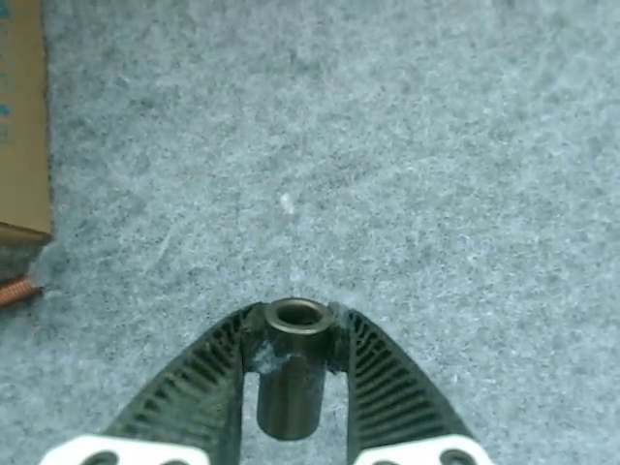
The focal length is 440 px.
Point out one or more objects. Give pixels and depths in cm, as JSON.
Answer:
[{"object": "dark sleeve", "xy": [293, 374], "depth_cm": 10.9}]

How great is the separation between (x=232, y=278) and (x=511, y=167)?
0.12 meters

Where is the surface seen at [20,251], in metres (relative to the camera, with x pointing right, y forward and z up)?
(-0.130, 0.189, -0.008)

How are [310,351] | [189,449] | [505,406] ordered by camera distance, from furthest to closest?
1. [505,406]
2. [310,351]
3. [189,449]

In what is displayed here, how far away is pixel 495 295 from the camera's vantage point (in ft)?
0.56

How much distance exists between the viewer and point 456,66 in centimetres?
18.6

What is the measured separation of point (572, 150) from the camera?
17.7 cm

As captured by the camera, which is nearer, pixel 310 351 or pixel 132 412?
pixel 132 412

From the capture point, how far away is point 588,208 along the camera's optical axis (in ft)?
0.57

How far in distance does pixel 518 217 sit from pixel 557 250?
0.02m

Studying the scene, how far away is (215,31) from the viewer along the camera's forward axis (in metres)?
0.20

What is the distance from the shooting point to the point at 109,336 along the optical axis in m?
0.18

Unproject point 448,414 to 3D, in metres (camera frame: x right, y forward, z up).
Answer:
(0.024, 0.084, -0.035)

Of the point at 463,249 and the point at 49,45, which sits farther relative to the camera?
the point at 49,45

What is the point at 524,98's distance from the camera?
18.2 centimetres

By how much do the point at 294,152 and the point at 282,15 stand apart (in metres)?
0.06

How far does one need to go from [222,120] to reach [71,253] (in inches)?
3.38

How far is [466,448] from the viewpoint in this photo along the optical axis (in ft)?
0.25
